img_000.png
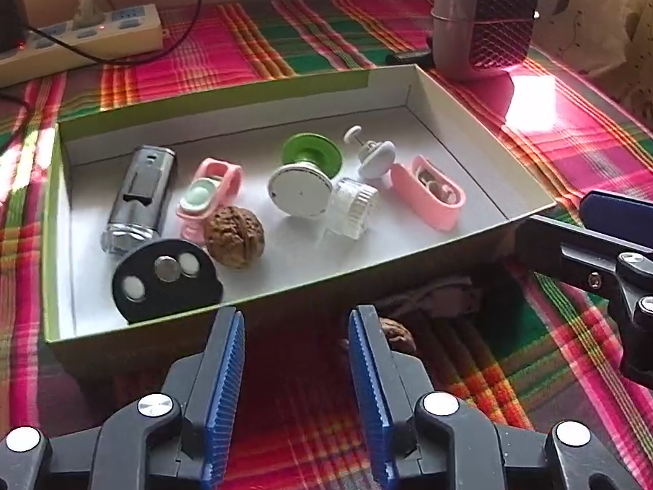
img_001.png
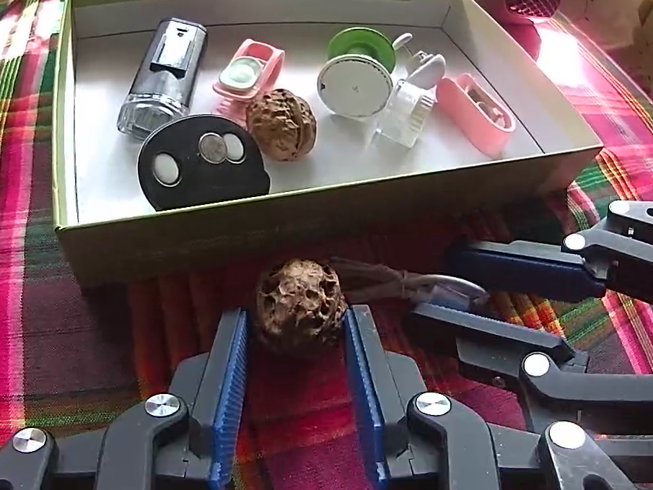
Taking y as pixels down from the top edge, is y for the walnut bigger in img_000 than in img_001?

Yes

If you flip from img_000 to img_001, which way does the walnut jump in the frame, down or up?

Up

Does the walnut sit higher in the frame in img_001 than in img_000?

Yes

